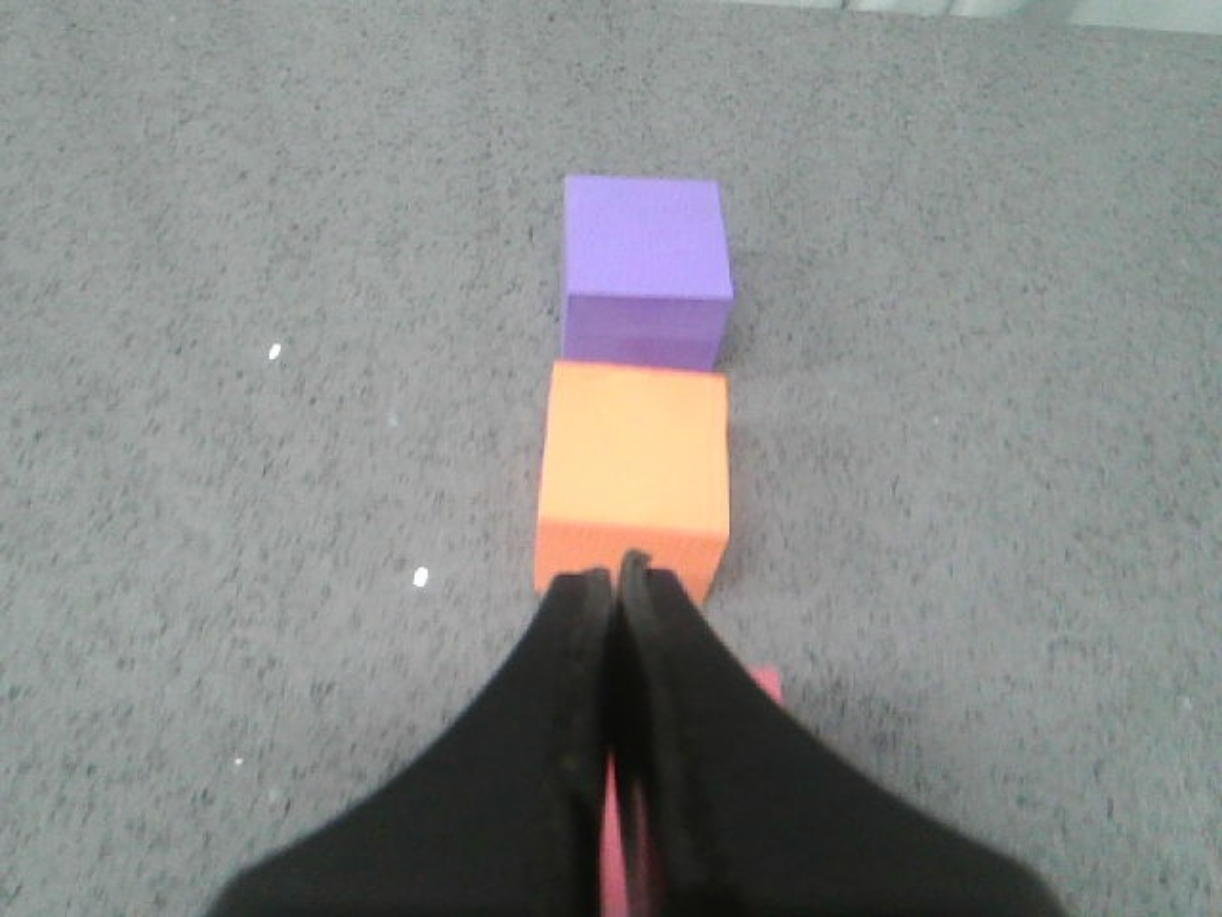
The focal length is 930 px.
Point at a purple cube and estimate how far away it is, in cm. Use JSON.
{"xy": [646, 258], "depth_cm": 35.1}
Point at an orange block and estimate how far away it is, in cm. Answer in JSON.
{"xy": [634, 453], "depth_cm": 30.4}
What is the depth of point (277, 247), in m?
0.419
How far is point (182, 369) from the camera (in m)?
0.378
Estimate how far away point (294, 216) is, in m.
0.430
